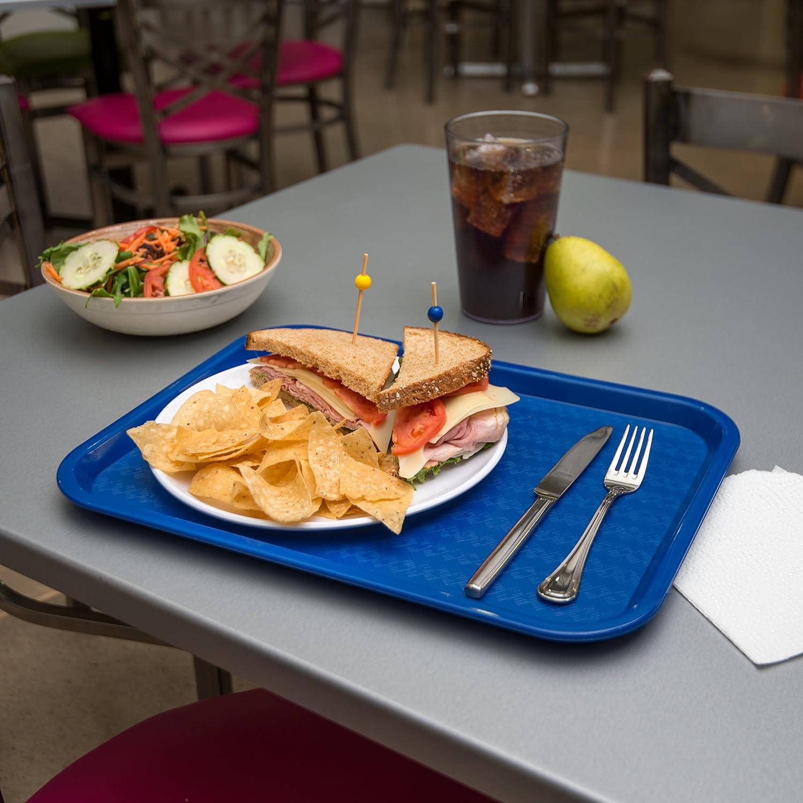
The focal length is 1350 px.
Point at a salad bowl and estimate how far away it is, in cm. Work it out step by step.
Location: (168, 304)
Edges: (62, 300), (273, 275)
Span in the image = sqrt((273 - 62)**2 + (300 - 275)**2) = 212 px
Physical span ~ 16.0 cm
Distance from the camera = focal length * physical span / span in the image = 1350 * 16.0 / 212 = 101.9 cm
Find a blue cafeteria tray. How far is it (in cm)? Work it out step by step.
Location: (481, 510)
Edges: (62, 486), (707, 506)
Span in the image = sqrt((707 - 62)**2 + (506 - 486)**2) = 645 px
Physical span ~ 39.1 cm
Distance from the camera = focal length * physical span / span in the image = 1350 * 39.1 / 645 = 81.8 cm
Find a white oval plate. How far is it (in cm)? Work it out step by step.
Location: (421, 498)
Edges: (151, 469), (486, 476)
Span in the image = sqrt((486 - 151)**2 + (476 - 469)**2) = 335 px
Physical span ~ 20.6 cm
Distance from the camera = focal length * physical span / span in the image = 1350 * 20.6 / 335 = 83.0 cm
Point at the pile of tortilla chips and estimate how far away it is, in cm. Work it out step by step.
Location: (273, 459)
Edges: (128, 430), (410, 497)
Span in the image = sqrt((410 - 128)**2 + (497 - 430)**2) = 290 px
Physical span ~ 17.5 cm
Distance from the camera = focal length * physical span / span in the image = 1350 * 17.5 / 290 = 81.5 cm
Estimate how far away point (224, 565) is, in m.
0.787
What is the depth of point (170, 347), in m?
1.044
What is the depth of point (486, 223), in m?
1.048
